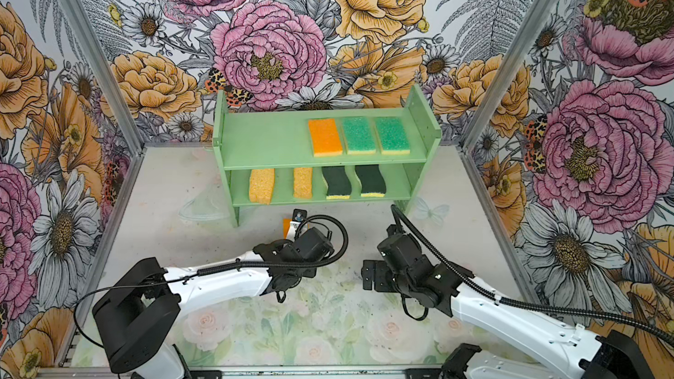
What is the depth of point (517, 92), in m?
1.024
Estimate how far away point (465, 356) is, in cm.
66.4
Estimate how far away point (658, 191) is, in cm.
63.7
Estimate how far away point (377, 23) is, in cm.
96.3
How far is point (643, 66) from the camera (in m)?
0.663
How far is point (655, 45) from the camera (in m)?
0.643
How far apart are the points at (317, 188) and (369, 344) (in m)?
0.405
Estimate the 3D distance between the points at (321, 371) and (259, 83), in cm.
82.0
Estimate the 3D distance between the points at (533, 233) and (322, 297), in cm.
61.0
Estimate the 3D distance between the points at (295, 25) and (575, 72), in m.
0.699
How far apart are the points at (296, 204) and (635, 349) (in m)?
0.663
